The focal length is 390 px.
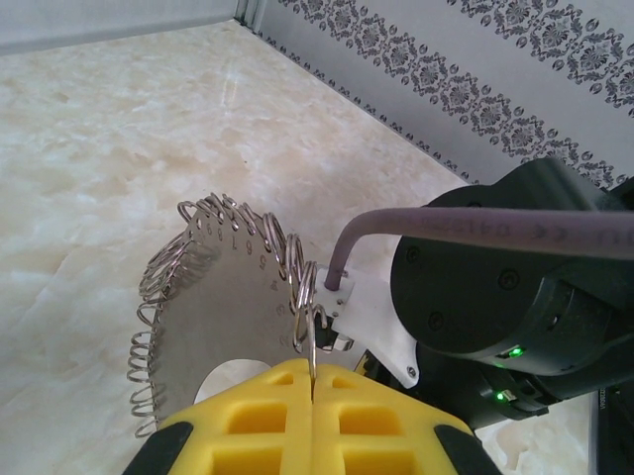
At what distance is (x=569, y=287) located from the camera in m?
0.111

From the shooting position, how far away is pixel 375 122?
621 mm

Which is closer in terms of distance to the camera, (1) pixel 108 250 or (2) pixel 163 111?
(1) pixel 108 250

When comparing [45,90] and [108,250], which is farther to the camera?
[45,90]

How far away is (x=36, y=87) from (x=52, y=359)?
0.303 metres

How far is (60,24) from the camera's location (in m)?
0.479

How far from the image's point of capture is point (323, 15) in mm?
684

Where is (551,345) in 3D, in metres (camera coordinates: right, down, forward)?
(0.074, 0.032, 0.119)

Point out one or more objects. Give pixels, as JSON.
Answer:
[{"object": "keyring", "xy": [217, 297]}]

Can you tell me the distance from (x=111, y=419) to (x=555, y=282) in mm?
254

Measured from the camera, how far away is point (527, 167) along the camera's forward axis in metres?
0.118

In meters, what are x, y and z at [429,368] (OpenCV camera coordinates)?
(0.062, 0.066, 0.202)

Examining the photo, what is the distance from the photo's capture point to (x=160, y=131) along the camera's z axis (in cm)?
42.6

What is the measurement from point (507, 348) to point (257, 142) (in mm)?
412

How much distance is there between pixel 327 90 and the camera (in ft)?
2.078

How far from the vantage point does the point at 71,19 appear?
48.8cm

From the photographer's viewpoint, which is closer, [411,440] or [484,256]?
[411,440]

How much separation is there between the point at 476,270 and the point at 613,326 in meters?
0.054
